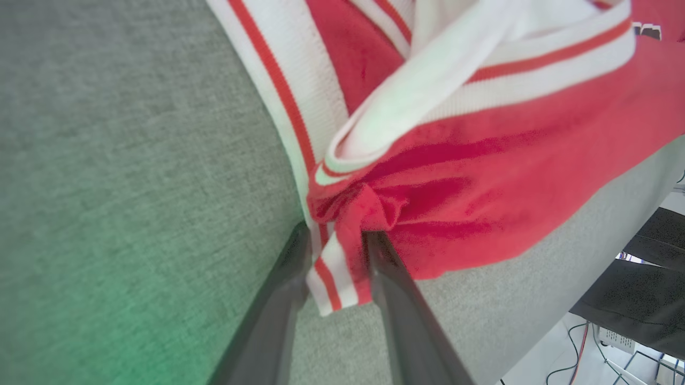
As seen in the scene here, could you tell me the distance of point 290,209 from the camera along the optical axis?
0.075 m

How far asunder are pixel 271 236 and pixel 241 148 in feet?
0.084

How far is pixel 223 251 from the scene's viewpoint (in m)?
0.070

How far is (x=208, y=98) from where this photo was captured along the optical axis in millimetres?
61

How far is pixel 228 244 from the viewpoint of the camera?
0.070 metres

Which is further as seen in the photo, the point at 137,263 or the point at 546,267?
the point at 546,267

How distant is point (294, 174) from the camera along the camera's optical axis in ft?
0.241

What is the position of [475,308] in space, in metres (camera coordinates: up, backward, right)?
(-0.057, -0.136, 0.069)

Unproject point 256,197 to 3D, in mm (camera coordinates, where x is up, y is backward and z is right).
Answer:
(1, -70, -24)

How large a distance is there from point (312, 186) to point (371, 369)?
0.283ft

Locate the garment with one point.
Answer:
(481, 176)

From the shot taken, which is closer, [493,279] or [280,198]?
[280,198]

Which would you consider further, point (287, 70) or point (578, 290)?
point (578, 290)

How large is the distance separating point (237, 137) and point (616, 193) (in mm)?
279

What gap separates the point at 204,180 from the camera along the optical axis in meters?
0.064

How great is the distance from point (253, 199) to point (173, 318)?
3.8cm

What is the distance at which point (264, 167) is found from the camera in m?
0.069

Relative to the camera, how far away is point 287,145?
7.1 centimetres
